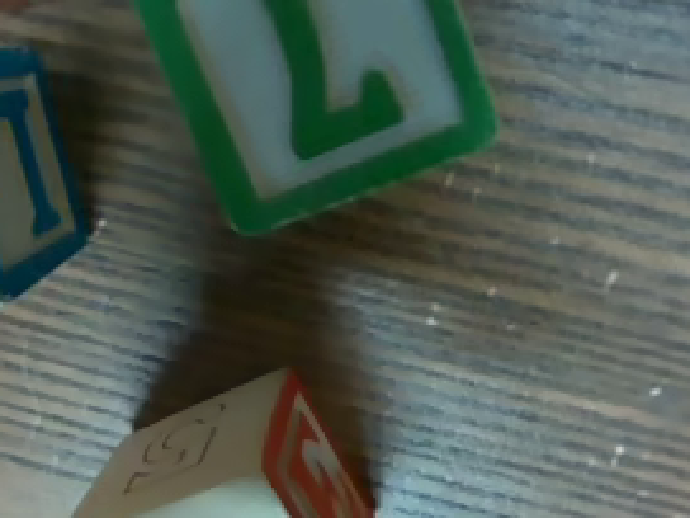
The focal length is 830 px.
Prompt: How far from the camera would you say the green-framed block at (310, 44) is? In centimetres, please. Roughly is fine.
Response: 8

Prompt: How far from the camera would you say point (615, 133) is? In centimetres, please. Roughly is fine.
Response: 11

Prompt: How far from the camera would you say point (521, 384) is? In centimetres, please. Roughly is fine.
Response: 12

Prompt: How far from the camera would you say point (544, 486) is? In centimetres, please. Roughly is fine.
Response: 13

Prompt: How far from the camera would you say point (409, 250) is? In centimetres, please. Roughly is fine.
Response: 12

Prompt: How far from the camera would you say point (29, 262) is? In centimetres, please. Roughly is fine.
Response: 10

